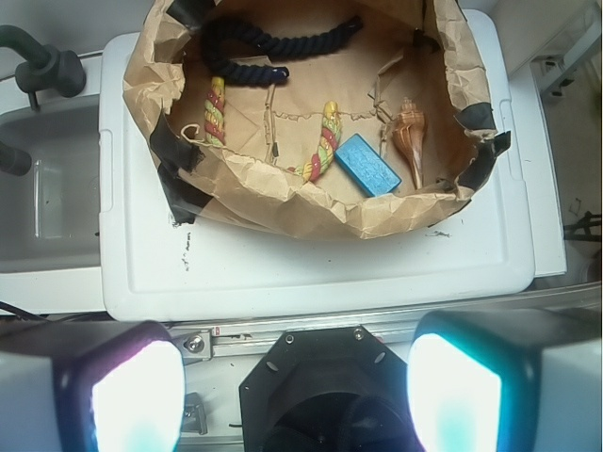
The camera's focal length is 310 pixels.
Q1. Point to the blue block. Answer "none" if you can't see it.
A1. column 367, row 165

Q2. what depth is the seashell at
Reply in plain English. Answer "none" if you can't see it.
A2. Maybe 10.8 inches.

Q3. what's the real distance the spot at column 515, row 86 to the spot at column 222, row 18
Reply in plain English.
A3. I get 12.2 inches.

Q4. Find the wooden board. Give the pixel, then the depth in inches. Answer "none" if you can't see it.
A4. none

